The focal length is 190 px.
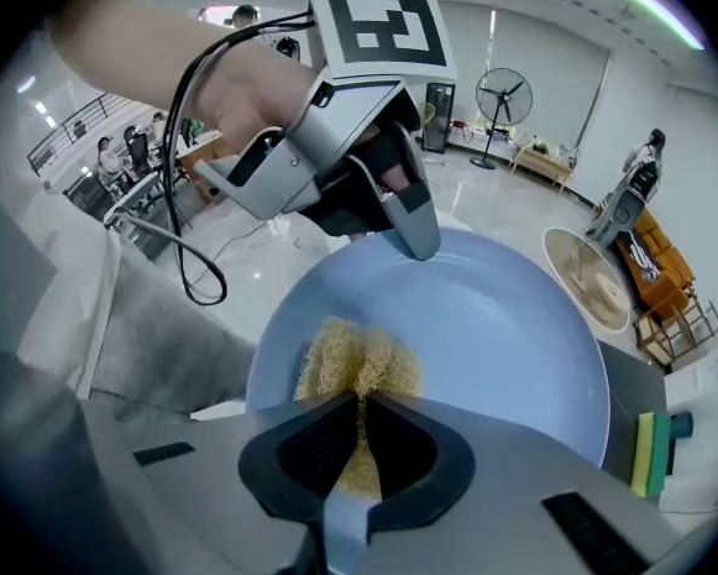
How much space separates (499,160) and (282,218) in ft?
10.752

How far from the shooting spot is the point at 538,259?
3.577 feet

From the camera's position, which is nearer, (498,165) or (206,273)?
(206,273)

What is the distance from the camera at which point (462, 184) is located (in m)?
1.745

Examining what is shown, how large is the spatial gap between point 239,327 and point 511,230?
7.233 feet

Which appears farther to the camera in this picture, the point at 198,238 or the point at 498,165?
the point at 498,165

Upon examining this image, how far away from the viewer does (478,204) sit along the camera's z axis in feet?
4.963

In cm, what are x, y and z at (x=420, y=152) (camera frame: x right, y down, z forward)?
(88.2, -199.4, 234.5)

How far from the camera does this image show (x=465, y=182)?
178.0 centimetres

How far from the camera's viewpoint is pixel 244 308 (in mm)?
1154

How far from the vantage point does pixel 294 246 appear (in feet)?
4.564

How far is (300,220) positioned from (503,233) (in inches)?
67.86

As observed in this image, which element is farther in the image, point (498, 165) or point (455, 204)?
point (498, 165)

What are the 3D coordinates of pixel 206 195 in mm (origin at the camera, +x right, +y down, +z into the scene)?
(-2040, -1240, 2006)

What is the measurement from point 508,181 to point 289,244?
2.724m

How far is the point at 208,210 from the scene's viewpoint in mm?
2052

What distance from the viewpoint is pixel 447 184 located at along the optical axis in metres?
1.746
